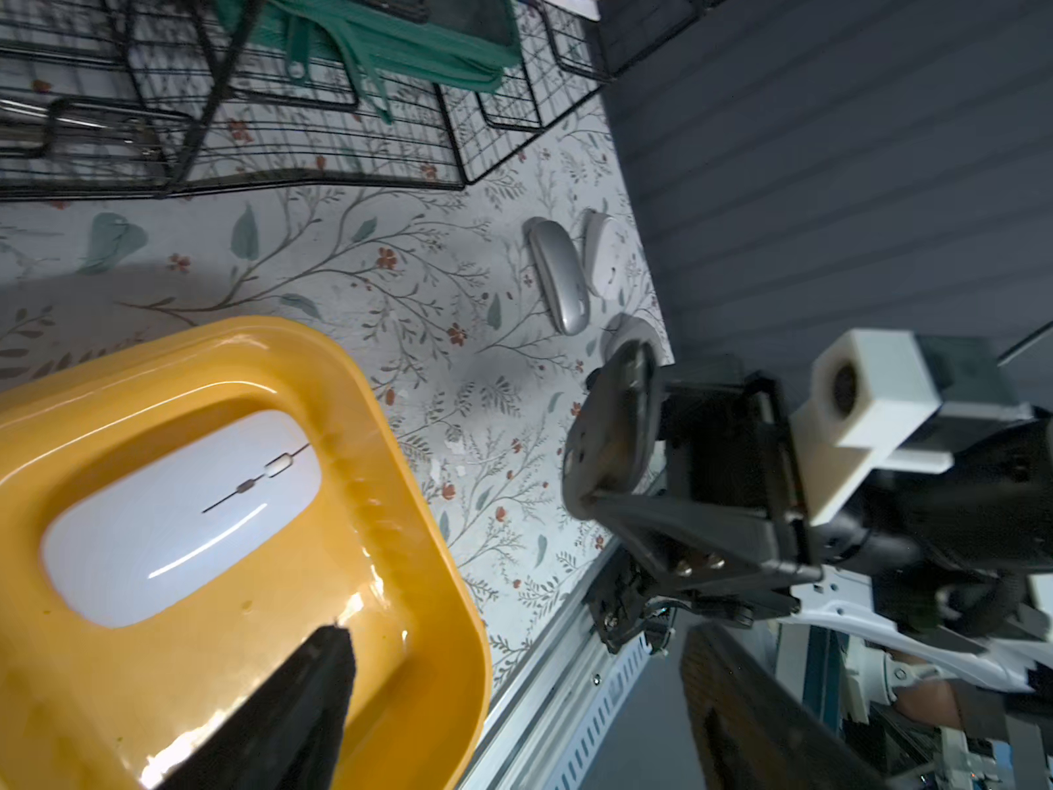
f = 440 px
Query: Find the true width of the white mouse at (182, 512). Tell me briefly.
Result: Measured across, the white mouse at (182, 512) comes to 2.2 inches.
Query: how far away is the white mouse at (182, 512) from the camera in this shot
Tell me briefly.
Result: The white mouse at (182, 512) appears at a camera distance of 7.6 inches.
